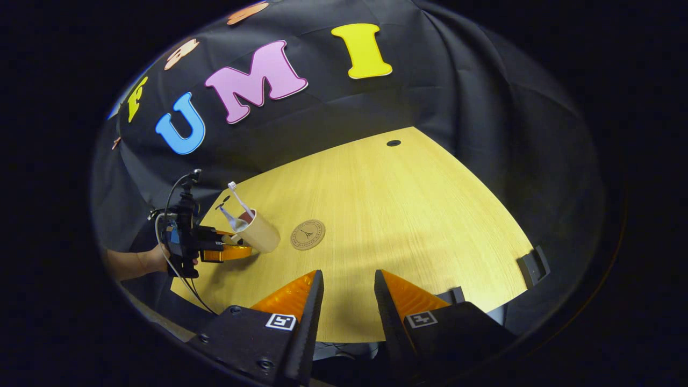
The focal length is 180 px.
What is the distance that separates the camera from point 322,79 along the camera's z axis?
0.503m

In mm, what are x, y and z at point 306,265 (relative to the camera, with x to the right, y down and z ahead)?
(-77, 156, 324)

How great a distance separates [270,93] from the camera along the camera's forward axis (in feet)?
1.666

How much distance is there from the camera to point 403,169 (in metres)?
0.472

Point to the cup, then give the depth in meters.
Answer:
(261, 232), 0.357 meters

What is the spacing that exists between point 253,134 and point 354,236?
0.650m

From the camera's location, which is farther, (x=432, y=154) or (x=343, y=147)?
(x=343, y=147)

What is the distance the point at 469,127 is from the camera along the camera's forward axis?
1.778ft

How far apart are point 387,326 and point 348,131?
75.0 centimetres

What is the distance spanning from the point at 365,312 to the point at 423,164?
1.463 feet

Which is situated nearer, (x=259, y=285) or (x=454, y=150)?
(x=259, y=285)

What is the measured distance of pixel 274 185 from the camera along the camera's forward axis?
666 mm

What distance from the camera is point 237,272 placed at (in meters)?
0.359

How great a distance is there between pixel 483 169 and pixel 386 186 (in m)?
0.573

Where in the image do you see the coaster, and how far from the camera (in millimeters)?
[308,235], 388 millimeters

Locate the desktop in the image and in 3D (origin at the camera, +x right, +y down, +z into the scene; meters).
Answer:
(409, 215), at (0.135, 0.041, 0.340)

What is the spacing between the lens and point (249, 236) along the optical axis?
33.3 centimetres

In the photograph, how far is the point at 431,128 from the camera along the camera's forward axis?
662 millimetres

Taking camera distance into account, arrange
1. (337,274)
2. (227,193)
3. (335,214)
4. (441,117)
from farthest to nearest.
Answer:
(227,193) > (441,117) > (335,214) > (337,274)

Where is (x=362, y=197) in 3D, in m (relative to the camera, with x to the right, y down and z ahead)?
(0.045, -0.001, 0.435)
